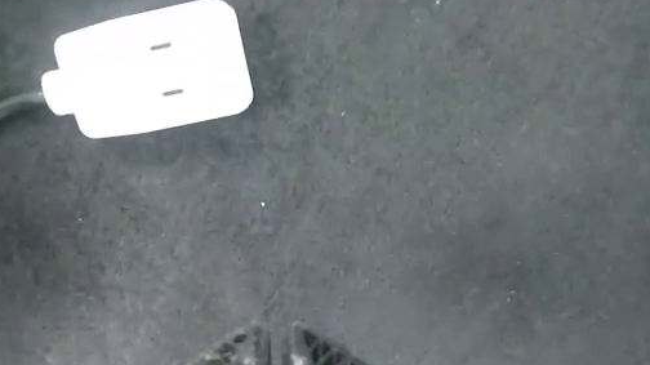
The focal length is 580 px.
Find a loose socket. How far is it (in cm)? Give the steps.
Pixel: (151, 69)
Opposite edges: (49, 94), (244, 51)
Size in the image = √((244 - 49)² + (94 - 51)²) = 200 px
Actual size ≈ 5.6 cm
Distance = focal length × actual size / size in the image = 580 × 5.6 / 200 = 16.2 cm
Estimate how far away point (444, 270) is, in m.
0.202
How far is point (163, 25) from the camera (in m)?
0.157
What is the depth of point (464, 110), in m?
0.187
